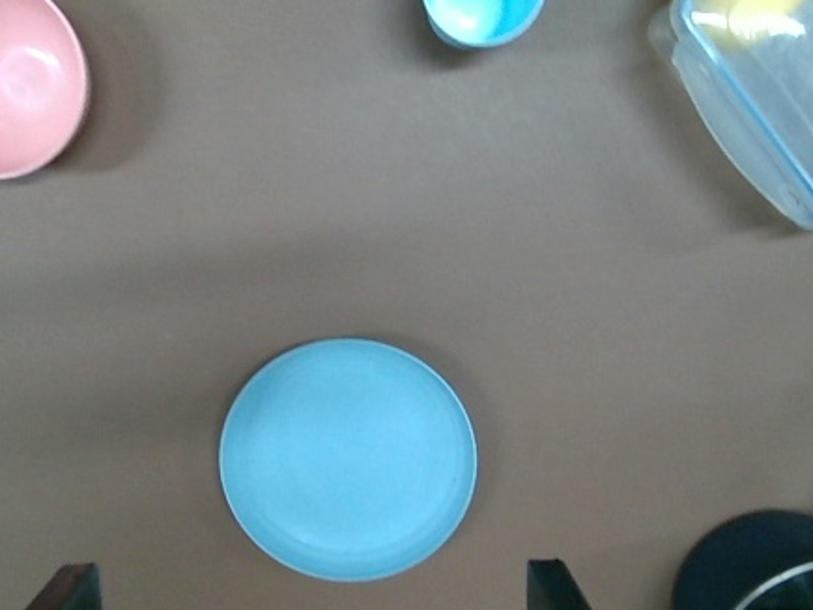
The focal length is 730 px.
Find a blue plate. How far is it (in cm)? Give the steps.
Location: (346, 444)
Opposite edges: (221, 460), (475, 460)
Apparent size = 475 - 221 = 254 px
Physical size ≈ 20.2 cm
Depth = focal length * physical size / apparent size = 730 * 20.2 / 254 = 58.1 cm
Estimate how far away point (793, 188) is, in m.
0.47
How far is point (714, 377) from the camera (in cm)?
56.4
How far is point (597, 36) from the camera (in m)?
0.52
